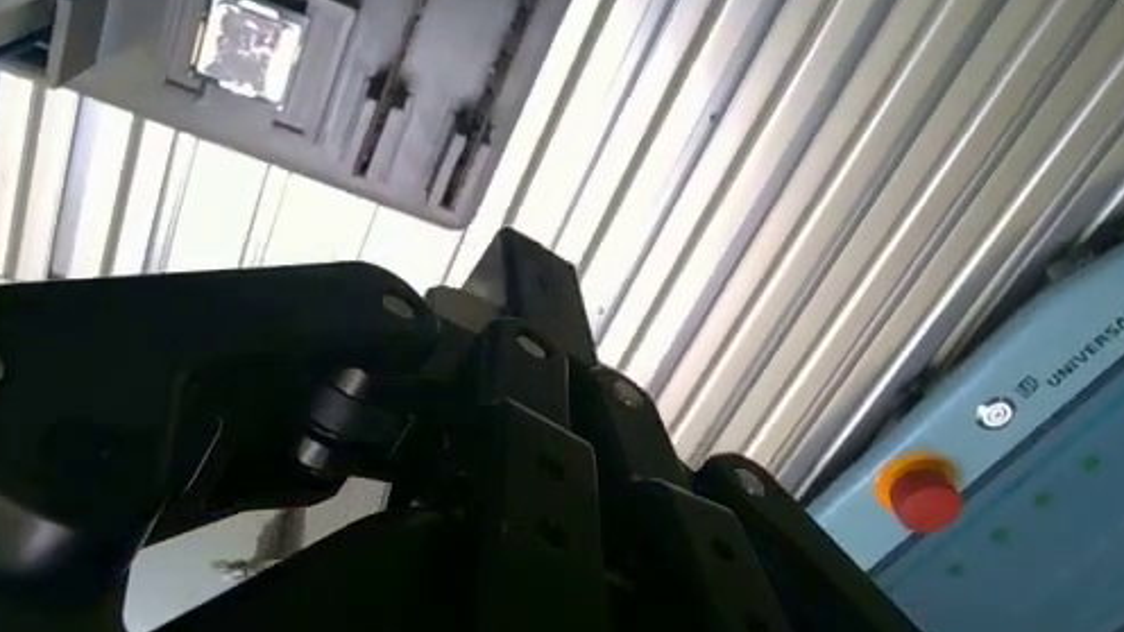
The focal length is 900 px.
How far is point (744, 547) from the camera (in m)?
0.094
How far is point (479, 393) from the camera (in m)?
0.106
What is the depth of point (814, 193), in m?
0.381
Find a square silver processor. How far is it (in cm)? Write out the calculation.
Location: (248, 53)
Edges: (199, 30), (298, 63)
Span in the image = sqrt((298 - 199)^2 + (63 - 30)^2) = 104 px
True span: about 3.7 cm
Distance from the camera = focal length * true span / span in the image = 900 * 3.7 / 104 = 32.0 cm
